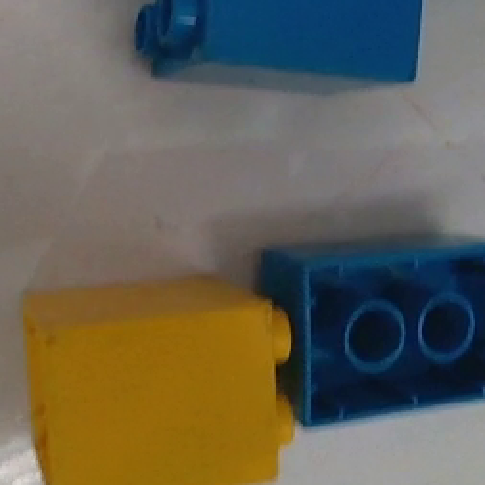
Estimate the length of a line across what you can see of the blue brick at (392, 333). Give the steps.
True size ~ 3.2 cm
Opposite edges: (386, 243), (398, 411)
Size in pixels = sqrt((398 - 386)**2 + (411 - 243)**2) = 168 px
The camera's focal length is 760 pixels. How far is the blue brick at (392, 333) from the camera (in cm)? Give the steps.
Depth = focal length * true size / size in pixels = 760 * 3.2 / 168 = 14.5 cm
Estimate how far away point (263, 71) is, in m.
0.123
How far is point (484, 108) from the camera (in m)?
0.170
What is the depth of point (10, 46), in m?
0.137
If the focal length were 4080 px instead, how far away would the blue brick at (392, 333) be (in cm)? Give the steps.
Depth = focal length * true size / size in pixels = 4080 * 3.2 / 168 = 77.7 cm
